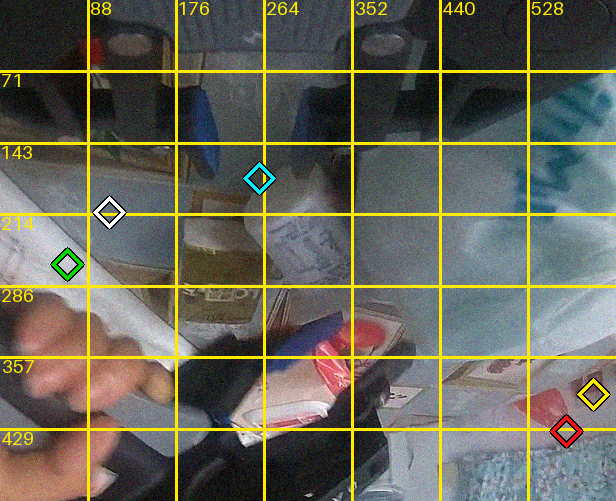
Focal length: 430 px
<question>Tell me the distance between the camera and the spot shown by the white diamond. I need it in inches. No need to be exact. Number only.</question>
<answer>9</answer>
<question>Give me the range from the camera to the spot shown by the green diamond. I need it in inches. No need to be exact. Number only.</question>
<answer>9</answer>
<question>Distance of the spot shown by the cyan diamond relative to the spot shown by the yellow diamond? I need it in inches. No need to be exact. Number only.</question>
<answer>70</answer>
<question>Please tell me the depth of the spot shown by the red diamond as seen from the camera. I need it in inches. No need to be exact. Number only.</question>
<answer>54</answer>
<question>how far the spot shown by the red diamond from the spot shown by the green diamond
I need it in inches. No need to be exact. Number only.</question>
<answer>71</answer>
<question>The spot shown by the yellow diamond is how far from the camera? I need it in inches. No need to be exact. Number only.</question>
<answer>55</answer>
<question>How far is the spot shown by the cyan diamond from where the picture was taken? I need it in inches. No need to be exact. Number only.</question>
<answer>9</answer>
